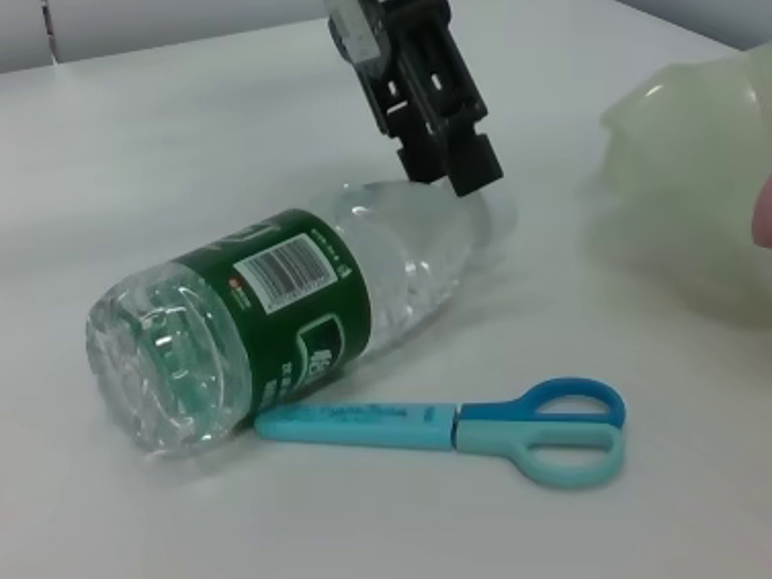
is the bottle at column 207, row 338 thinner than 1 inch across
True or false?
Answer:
false
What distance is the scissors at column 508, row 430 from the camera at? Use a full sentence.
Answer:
The camera sees the scissors at column 508, row 430 at a depth of 40.5 centimeters.
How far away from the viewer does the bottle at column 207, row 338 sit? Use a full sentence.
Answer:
Along the camera's viewing axis, the bottle at column 207, row 338 is 39.3 centimeters out.
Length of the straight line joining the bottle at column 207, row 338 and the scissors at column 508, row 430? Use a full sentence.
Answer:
The distance separating the bottle at column 207, row 338 and the scissors at column 508, row 430 is roughly 10.2 centimeters.
